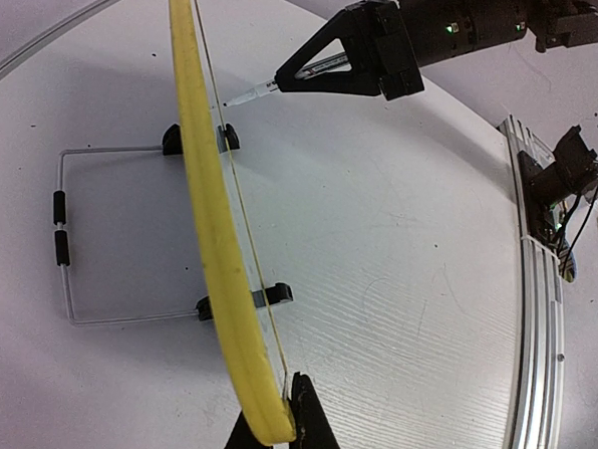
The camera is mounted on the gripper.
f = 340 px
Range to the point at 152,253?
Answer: approximately 0.253 meters
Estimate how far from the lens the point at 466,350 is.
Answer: approximately 0.317 meters
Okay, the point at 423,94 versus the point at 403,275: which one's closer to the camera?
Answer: the point at 403,275
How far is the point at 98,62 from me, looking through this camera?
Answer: approximately 0.319 meters
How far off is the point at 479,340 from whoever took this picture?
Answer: approximately 0.328 meters
